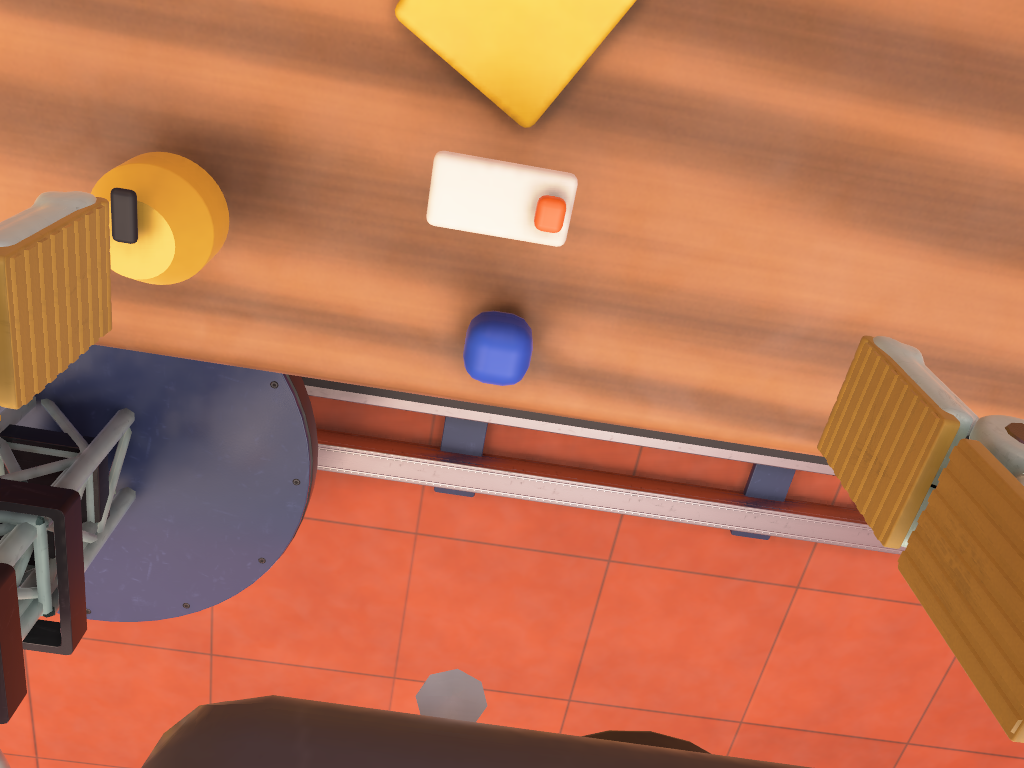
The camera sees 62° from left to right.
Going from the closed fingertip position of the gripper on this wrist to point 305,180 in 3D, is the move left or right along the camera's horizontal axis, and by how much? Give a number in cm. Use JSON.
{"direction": "left", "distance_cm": 7.6}

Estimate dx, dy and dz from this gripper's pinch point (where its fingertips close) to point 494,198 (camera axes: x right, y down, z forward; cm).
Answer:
(0.0, -5.1, 8.8)

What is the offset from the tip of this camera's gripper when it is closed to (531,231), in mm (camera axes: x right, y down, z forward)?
(13, -40, 93)

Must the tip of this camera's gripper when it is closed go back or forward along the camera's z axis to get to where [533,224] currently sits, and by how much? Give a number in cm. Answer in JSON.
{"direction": "forward", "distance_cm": 9.2}

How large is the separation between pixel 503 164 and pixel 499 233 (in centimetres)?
2.4

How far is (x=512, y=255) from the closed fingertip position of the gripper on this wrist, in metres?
0.153

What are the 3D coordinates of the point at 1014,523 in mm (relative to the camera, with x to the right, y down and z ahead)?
(85, 23, 143)

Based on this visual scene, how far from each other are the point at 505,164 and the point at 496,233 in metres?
0.024

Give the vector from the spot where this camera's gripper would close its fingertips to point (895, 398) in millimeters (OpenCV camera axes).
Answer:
(89, 16, -20)

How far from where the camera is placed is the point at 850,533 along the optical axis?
1.230m

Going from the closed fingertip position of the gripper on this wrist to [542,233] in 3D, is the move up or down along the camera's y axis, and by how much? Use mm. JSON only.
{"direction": "up", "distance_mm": 40}

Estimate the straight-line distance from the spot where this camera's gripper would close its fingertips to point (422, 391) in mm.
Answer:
182

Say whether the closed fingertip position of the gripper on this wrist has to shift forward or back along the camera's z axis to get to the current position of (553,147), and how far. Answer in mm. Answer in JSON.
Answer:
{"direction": "forward", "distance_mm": 127}

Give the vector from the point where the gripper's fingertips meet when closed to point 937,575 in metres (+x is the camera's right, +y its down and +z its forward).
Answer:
(0.086, 0.049, -0.044)

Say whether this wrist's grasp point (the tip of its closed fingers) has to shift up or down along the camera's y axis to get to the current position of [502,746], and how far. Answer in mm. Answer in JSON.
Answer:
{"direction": "down", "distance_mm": 24}

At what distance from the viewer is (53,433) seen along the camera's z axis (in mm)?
836

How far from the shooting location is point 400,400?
1147 mm

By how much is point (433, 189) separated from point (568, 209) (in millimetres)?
47

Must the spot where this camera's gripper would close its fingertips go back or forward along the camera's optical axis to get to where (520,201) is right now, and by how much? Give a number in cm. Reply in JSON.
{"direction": "forward", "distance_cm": 8.8}

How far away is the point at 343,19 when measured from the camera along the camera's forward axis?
1.021 feet
